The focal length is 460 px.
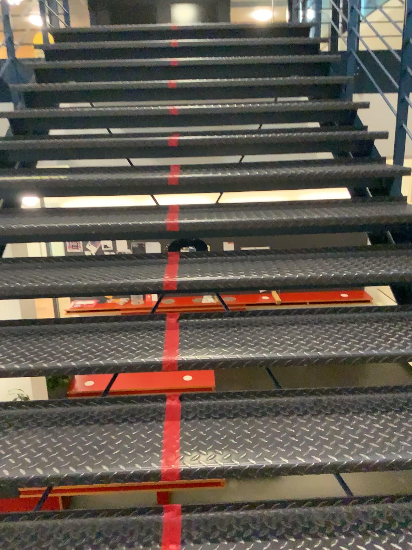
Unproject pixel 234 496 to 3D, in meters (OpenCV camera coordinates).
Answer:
(0.08, 0.63, 1.26)

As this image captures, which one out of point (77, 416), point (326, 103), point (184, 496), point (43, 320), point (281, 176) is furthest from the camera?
point (326, 103)

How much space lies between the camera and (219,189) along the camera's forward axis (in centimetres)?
231

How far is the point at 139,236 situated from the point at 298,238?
71cm

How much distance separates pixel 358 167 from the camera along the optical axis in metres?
2.31

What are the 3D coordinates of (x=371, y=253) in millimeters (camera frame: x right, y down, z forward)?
(688, -64, 1885)

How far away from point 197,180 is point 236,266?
0.72 metres

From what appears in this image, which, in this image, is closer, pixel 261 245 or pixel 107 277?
pixel 107 277

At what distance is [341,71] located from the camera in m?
2.99

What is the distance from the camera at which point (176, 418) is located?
139 centimetres

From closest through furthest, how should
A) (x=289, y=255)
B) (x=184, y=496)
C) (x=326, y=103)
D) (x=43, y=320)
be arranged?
(x=184, y=496) < (x=43, y=320) < (x=289, y=255) < (x=326, y=103)

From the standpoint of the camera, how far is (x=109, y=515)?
1.24 meters

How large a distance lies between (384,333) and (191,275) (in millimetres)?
717

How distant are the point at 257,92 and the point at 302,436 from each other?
2207 millimetres

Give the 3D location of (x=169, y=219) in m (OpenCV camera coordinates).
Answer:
(-0.16, -0.23, 2.11)

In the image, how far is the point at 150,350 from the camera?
59.5 inches

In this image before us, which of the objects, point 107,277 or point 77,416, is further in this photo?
point 107,277

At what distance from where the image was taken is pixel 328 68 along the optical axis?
119 inches

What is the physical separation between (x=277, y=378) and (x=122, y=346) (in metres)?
0.53

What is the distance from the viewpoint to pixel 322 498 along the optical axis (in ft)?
4.21

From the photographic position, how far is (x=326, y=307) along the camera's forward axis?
1.75 m

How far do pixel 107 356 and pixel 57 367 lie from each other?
155mm

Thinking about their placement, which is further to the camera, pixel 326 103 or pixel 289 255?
pixel 326 103
